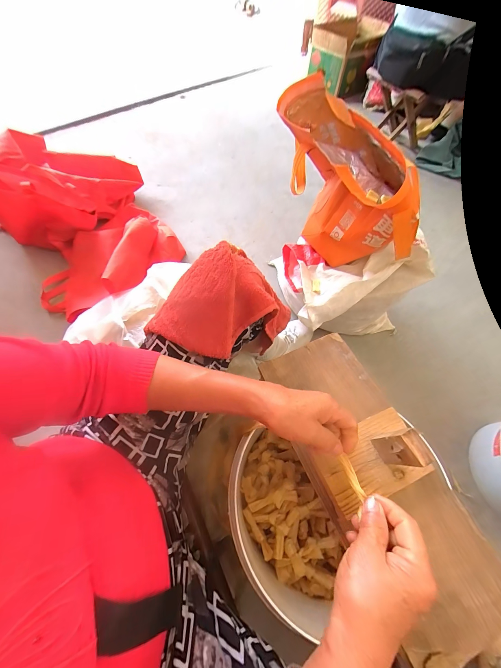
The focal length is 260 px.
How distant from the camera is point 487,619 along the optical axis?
28.4 centimetres

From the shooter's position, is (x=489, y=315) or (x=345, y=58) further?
(x=345, y=58)

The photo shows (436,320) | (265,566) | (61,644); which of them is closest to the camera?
(61,644)

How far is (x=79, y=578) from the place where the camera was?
19.9 cm

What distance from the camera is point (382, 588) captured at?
207 mm

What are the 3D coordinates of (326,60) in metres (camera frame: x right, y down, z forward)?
(0.525, -1.884, 1.772)

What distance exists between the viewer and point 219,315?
34.5cm

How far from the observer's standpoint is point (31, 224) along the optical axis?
2.887ft

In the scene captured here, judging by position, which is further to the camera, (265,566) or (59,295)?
(59,295)

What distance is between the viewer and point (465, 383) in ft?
2.511

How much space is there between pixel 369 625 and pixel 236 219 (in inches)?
46.64

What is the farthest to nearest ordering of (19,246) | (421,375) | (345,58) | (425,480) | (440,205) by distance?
1. (345,58)
2. (440,205)
3. (19,246)
4. (421,375)
5. (425,480)

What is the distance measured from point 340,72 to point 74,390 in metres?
2.455

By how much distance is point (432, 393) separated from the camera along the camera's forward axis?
76.6 centimetres

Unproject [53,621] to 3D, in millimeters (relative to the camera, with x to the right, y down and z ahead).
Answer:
(-133, 195, 174)

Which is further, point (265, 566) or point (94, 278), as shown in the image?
point (94, 278)

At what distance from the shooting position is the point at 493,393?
0.746m

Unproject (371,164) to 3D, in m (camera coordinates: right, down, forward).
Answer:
(0.269, -0.376, 0.571)

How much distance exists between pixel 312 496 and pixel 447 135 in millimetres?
2021

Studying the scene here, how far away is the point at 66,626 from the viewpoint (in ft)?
0.585

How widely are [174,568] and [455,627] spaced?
0.318 meters

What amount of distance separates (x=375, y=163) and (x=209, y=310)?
51.6 centimetres
